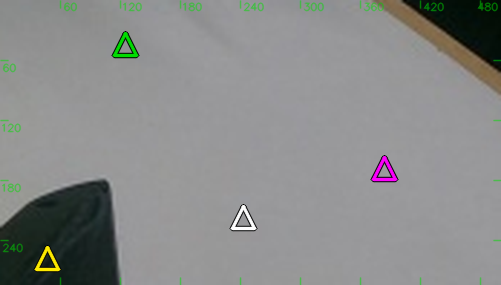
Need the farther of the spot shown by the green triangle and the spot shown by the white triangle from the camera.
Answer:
the spot shown by the green triangle
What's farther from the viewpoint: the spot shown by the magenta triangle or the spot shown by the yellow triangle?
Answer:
the spot shown by the magenta triangle
